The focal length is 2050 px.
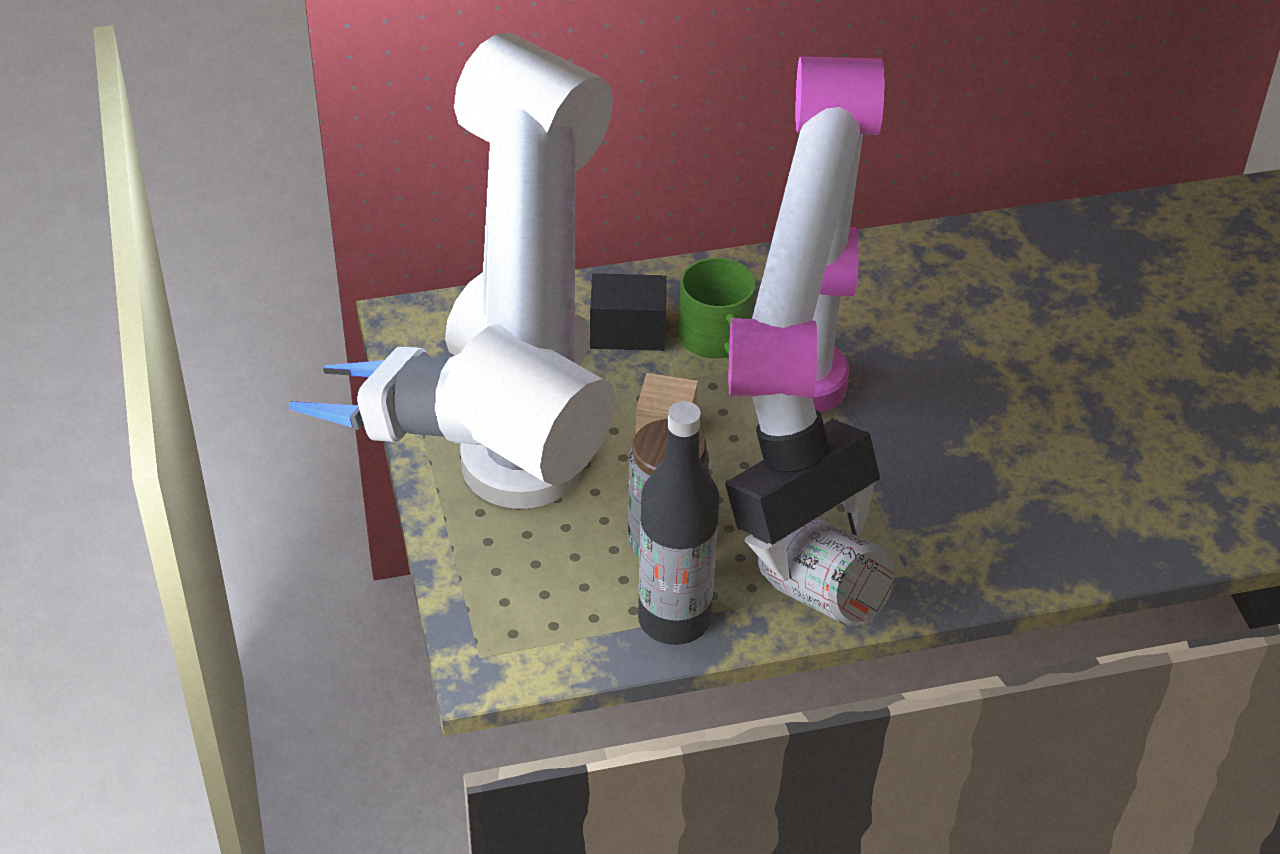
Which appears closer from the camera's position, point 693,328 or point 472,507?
point 472,507

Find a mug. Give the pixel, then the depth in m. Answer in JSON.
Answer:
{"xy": [713, 304], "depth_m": 2.443}

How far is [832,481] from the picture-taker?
2016 mm

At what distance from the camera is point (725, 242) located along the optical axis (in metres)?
2.726

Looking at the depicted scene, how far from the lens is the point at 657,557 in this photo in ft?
6.590

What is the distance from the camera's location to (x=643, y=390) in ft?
7.447

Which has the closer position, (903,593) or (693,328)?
(903,593)

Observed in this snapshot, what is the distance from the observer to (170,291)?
3.480 meters

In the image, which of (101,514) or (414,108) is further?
(101,514)

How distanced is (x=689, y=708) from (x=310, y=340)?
964mm

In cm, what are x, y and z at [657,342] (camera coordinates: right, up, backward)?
(2.0, 9.8, -238.8)

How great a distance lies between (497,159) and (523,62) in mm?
100

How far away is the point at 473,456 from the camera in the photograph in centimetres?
222.8

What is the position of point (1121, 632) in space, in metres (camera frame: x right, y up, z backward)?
(0.706, -0.301, -3.006)

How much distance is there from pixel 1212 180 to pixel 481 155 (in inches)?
36.93

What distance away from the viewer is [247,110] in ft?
12.564

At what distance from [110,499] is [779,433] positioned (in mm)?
1511

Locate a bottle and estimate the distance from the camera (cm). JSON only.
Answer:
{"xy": [678, 537], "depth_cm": 197.7}

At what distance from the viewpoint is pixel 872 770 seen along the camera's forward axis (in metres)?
1.777
